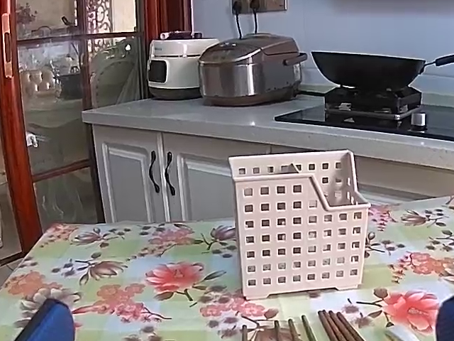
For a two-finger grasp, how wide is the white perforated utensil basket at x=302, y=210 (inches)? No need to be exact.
Something like 6 in.

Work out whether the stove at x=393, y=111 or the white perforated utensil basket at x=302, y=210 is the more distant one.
The stove is the more distant one.

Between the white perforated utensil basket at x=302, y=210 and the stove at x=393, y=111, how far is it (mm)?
It comes to 684 mm.

